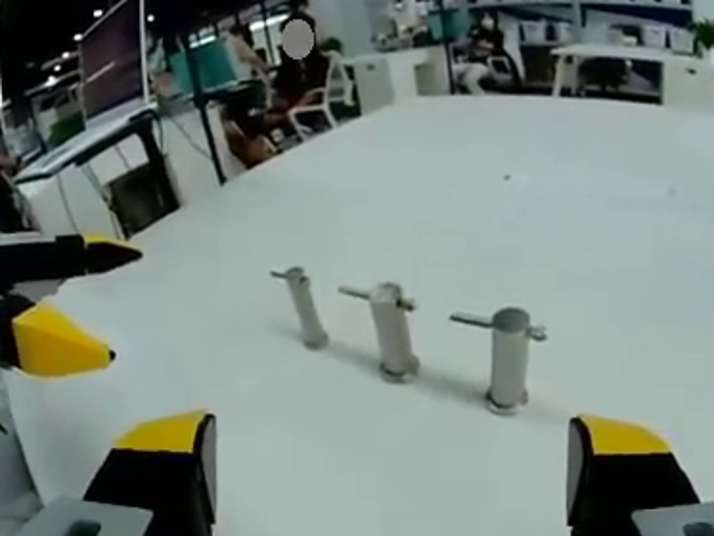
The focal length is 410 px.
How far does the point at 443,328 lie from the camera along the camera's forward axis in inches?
11.39

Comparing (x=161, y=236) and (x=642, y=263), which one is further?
(x=161, y=236)

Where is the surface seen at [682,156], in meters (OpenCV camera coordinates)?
(0.510, -0.167, 0.467)

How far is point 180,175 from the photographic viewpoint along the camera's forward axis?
6.795ft

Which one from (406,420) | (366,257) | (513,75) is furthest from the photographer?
(513,75)

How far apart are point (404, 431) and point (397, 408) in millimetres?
18

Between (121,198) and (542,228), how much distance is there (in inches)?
89.89

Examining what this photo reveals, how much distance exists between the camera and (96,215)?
68.56 inches

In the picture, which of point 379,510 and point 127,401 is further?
point 127,401

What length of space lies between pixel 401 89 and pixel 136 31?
10.480ft

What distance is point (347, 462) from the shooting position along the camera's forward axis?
0.686 feet

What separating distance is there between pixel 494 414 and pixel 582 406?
5.4 cm

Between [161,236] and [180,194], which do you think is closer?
[161,236]

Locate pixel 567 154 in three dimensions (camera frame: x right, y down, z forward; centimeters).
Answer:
(31.9, -17.0, 54.0)

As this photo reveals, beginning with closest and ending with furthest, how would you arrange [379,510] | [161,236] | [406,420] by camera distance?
[379,510]
[406,420]
[161,236]

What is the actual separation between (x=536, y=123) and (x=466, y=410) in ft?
2.216

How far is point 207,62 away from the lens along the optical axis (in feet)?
5.433

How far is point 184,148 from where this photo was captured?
201.6 cm

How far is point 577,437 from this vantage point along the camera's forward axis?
0.285 feet

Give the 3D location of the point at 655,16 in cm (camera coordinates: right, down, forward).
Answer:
(356.7, -295.4, 314.7)

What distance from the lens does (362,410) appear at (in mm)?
240

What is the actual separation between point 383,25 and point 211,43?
4.152m

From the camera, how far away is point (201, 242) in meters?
0.505
